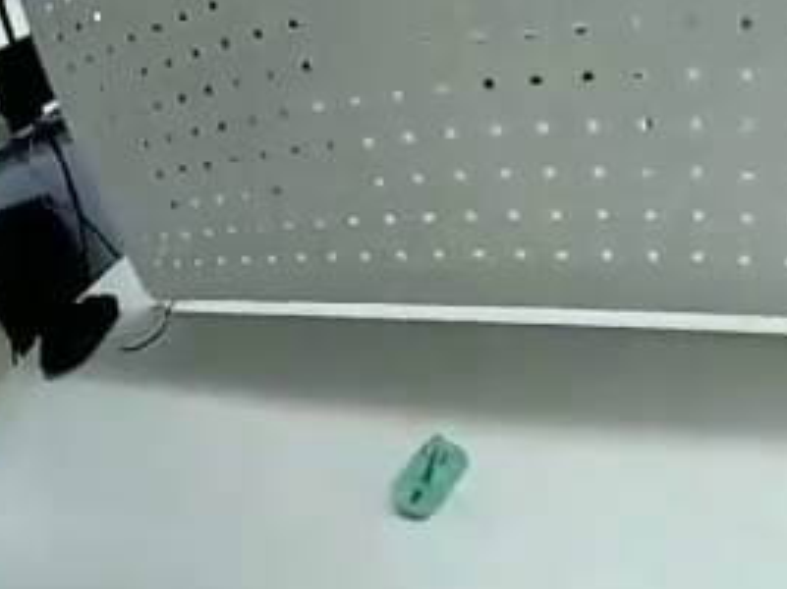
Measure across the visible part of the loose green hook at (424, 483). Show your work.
Actual size ≈ 4.8 cm
Edges: (400, 517), (456, 441)
Size in the image = sqrt((456 - 400)^2 + (517 - 441)^2) = 94 px
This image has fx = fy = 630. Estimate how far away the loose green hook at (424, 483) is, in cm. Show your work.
Depth = focal length * actual size / size in the image = 630 * 4.8 / 94 = 32.2 cm
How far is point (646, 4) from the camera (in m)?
0.244
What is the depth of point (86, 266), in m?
2.311
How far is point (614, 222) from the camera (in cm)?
32.7
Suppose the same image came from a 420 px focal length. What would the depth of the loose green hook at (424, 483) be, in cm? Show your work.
Depth = focal length * actual size / size in the image = 420 * 4.8 / 94 = 21.4 cm
